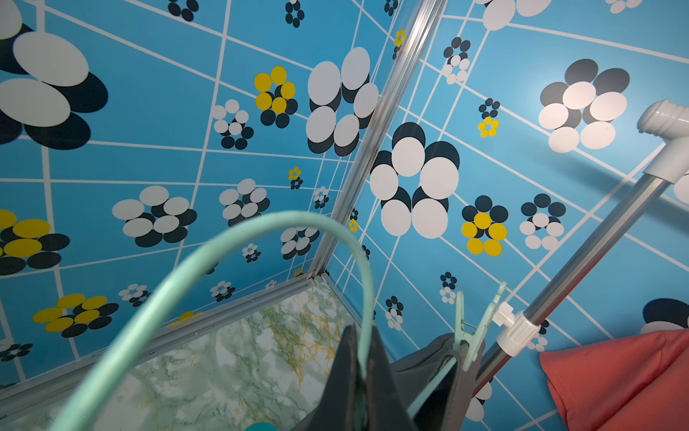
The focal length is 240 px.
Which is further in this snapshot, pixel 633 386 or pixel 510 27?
pixel 510 27

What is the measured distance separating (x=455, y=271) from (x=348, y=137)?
0.392 metres

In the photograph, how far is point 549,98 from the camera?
1.412 feet

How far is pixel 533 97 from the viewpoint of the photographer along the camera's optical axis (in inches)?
17.50

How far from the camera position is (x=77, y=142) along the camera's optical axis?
288 millimetres

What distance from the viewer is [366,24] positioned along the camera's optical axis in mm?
461

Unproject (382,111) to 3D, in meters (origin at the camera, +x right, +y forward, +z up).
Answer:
(0.067, 0.604, 0.213)

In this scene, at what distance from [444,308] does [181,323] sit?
607mm

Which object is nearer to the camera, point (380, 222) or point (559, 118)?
point (559, 118)

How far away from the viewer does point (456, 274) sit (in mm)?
554

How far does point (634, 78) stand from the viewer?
36.7cm

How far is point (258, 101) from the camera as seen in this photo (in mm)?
404

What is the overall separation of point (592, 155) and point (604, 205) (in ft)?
0.262

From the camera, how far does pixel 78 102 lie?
27.2 centimetres

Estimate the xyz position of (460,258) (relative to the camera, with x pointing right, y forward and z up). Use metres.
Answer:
(0.238, 0.545, -0.118)

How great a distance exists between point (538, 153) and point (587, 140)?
0.067 metres

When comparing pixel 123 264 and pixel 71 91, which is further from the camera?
pixel 123 264
